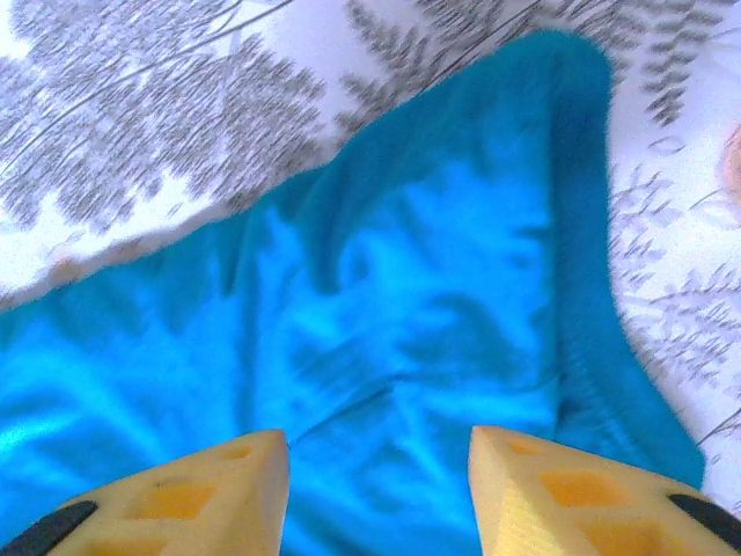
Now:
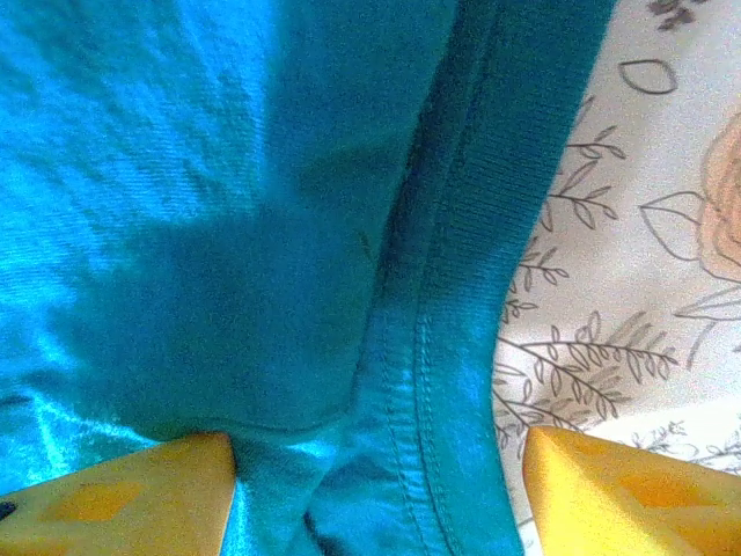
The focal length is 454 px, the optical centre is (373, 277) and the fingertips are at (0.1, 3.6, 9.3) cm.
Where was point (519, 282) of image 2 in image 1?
[636, 264]
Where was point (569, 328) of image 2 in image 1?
[679, 284]
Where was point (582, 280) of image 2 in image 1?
[675, 254]
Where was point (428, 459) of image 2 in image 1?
[603, 388]
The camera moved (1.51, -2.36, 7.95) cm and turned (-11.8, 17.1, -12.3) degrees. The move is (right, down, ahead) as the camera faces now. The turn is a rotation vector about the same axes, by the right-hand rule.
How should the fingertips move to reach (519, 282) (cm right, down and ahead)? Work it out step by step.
Match in image 1: (636, 264)
Lens distortion: small
With the camera's turn undone = (636, 264) rotated by (11.8, -17.1, 12.3) degrees = (487, 213)
Disparity in y = 213 − 282 = -69 px
Pixels from centre = 213 − 277 = -64 px
Depth = (focal length × move down − pixels from centre × move ahead) / disparity = (454 × (-2.36) − (-64) × 7.95) / (-69) = (-1071.44 − (-508.8)) / (-69) = -562.64 / (-69) = 8.2 cm
Right of the camera = (x − centre x) × depth / focal length = (519 − 373) × 8.2 / 454 = 2.6 cm
Down from the camera = (y − centre y) × depth / focal length = (282 − 277) × 8.2 / 454 = 0.1 cm
From the fingertips = (right, down, depth) − fingertips = (2.6, 0.1, 8.2) − (0.1, 3.6, 9.3) = (2.5, -3.5, -1.1) cm
If I closed now, would that point be between the fingertips? no
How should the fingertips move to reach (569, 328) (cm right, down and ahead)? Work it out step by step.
Match in image 1: (679, 284)
Lens distortion: small
With the camera's turn undone = (679, 284) rotated by (11.8, -17.1, 12.3) degrees = (514, 239)
Disparity in y = 239 − 328 = -89 px
Pixels from centre = 239 − 277 = -38 px
Depth = (focal length × move down − pixels from centre × move ahead) / disparity = (454 × (-2.36) − (-38) × 7.95) / (-89) = (-1071.44 − (-302.1)) / (-89) = -769.34 / (-89) = 8.6 cm
Right of the camera = (x − centre x) × depth / focal length = (569 − 373) × 8.6 / 454 = 3.7 cm
Down from the camera = (y − centre y) × depth / focal length = (328 − 277) × 8.6 / 454 = 1.0 cm
From the fingertips = (right, down, depth) − fingertips = (3.7, 1.0, 8.6) − (0.1, 3.6, 9.3) = (3.6, -2.6, -0.7) cm
If I closed now, would that point be between the fingertips? no
